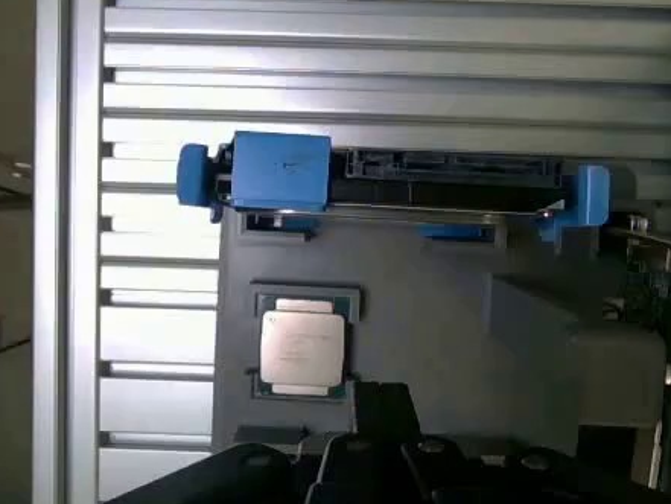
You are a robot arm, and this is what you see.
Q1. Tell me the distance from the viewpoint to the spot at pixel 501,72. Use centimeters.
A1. approx. 31.6cm

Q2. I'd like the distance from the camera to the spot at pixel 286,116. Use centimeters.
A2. approx. 32.0cm

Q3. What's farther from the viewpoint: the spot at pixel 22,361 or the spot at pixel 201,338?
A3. the spot at pixel 22,361

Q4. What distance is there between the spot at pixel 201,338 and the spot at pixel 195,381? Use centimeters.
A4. approx. 2.4cm

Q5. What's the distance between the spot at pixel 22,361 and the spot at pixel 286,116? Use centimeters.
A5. approx. 112.7cm

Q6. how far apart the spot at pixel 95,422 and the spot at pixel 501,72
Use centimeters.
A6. approx. 29.3cm

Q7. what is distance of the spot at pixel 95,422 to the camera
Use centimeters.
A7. approx. 33.4cm

